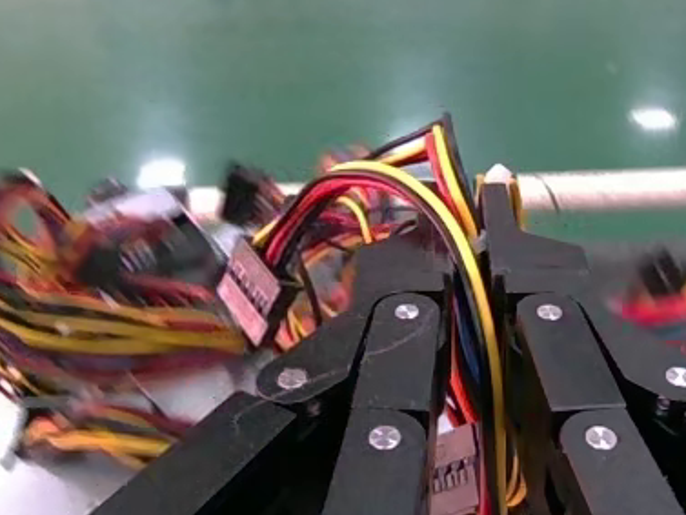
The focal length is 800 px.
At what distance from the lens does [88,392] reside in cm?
35.2

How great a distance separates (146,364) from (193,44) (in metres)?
2.446

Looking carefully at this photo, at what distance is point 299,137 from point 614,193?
1.673 m

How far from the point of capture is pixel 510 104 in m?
2.288

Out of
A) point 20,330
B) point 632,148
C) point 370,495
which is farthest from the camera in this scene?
point 632,148

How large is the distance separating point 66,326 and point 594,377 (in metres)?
0.273

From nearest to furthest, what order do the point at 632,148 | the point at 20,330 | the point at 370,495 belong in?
the point at 370,495 < the point at 20,330 < the point at 632,148

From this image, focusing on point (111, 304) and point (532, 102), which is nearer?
point (111, 304)

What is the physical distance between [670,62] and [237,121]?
4.515 feet

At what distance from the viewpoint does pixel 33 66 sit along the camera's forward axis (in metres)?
2.578

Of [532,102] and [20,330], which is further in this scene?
[532,102]

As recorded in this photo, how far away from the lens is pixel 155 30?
8.960 ft

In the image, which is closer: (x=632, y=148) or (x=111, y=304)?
(x=111, y=304)

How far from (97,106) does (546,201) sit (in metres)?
2.024

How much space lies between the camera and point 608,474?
3.30 inches

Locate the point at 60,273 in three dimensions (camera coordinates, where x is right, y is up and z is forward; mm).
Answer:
(-121, -6, 354)

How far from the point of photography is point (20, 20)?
2.830 meters

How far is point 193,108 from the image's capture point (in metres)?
2.338

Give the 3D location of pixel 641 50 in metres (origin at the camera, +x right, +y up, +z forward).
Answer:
(0.981, 0.681, 2.494)

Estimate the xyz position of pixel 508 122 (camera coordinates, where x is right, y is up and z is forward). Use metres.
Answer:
(0.473, 0.384, 2.209)

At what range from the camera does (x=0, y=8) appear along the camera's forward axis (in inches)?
115.05

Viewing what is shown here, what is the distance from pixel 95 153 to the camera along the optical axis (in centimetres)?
218.1

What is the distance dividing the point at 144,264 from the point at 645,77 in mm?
2301
